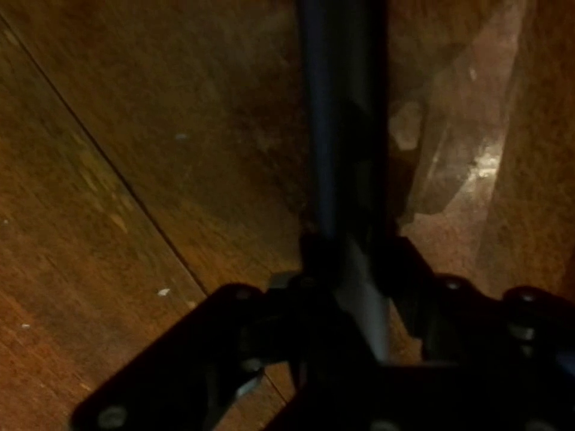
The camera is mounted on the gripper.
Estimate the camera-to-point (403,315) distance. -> around 5.9 inches
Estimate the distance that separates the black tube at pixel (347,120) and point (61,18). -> around 3.8 inches
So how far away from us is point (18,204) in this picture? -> around 6.7 inches
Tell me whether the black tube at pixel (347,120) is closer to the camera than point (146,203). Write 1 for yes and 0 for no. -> 1
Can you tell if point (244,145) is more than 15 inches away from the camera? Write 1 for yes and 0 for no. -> 0
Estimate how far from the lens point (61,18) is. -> around 5.4 inches
